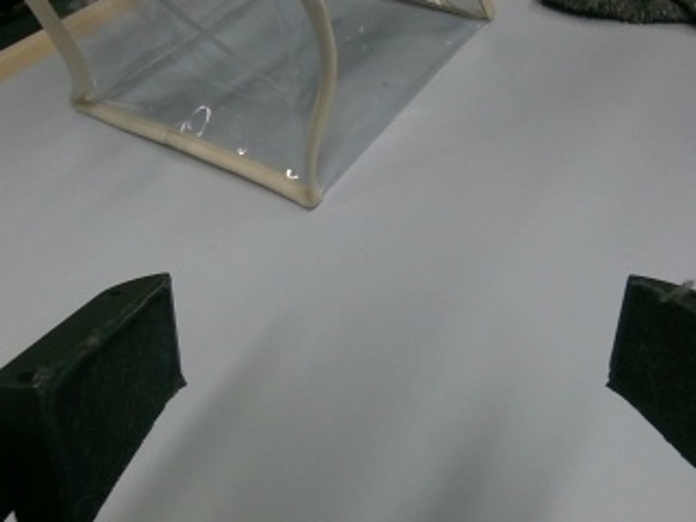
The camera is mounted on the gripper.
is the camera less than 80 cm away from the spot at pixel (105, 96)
yes
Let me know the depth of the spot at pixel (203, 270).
Approximately 24.2 cm.
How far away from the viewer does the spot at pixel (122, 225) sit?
The camera is 26.4 cm from the spot at pixel (122, 225).
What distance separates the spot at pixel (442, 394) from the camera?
It's about 19.6 cm away.
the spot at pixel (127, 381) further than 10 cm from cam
no
